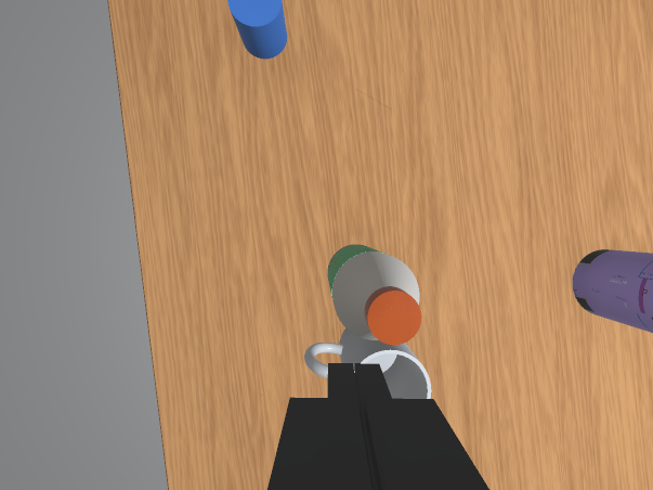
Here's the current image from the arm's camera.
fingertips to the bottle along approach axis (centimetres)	4.9
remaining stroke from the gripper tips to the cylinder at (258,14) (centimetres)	16.3
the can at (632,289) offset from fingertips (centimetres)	right: 26.2, up: 1.1, forward: 16.4
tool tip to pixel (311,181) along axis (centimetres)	22.5
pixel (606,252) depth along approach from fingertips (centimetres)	22.1
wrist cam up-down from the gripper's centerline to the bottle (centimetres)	up: 2.3
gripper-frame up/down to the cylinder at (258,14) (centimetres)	up: 25.5
